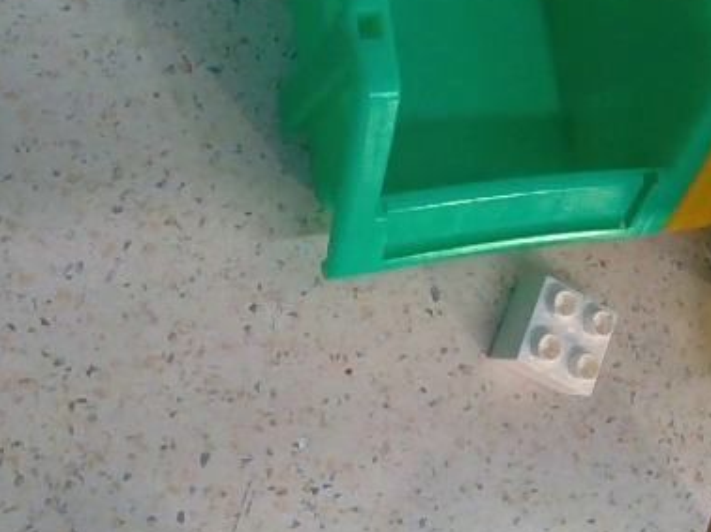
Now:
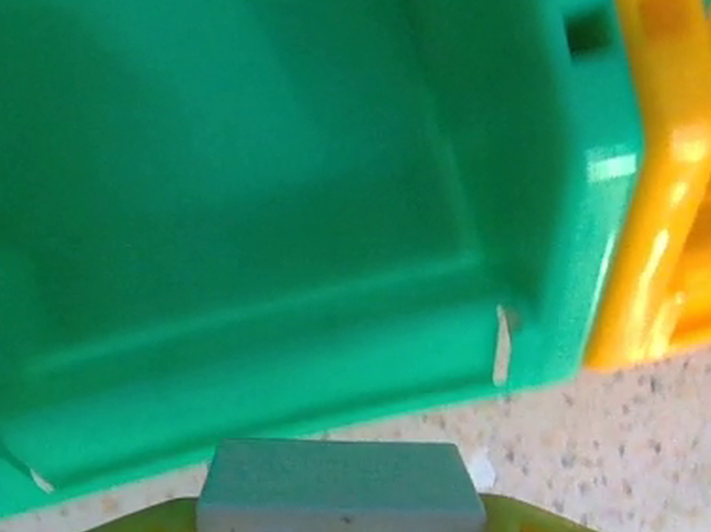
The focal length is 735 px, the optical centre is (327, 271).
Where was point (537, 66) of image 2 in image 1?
[710, 30]
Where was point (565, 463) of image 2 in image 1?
[619, 314]
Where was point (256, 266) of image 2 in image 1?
[455, 162]
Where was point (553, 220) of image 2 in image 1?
[706, 108]
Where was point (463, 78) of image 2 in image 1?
[614, 54]
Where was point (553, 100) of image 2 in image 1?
out of view
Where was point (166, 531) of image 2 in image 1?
on the gripper
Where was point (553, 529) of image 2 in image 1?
on the gripper
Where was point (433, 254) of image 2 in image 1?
[556, 171]
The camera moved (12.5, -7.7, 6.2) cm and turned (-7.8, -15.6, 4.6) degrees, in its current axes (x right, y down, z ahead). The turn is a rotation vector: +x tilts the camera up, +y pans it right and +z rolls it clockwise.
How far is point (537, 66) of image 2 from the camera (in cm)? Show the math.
Match in image 1: (710, 30)
Lens distortion: small
Without the rotation = (710, 30) rotated by (7.8, 15.6, -4.6) degrees = (1023, -206)
Parallax in x = 1023 - 537 = 486 px
Pixels from centre = 1023 - 327 = 696 px
Depth = (focal length * move right - pixels from centre * move ahead) / parallax = (735 * 12.5 - 696 * 6.2) / 486 = (9187.5 - 4315.2) / 486 = 4872.3 / 486 = 10.0 cm
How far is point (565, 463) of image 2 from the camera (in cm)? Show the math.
Match in image 1: (619, 314)
Lens distortion: small
Without the rotation = (619, 314) rotated by (7.8, 15.6, -4.6) degrees = (887, 175)
Parallax in x = 887 - 565 = 322 px
Pixels from centre = 887 - 327 = 560 px
Depth = (focal length * move right - pixels from centre * move ahead) / parallax = (735 * 12.5 - 560 * 6.2) / 322 = (9187.5 - 3472) / 322 = 5715.5 / 322 = 17.8 cm
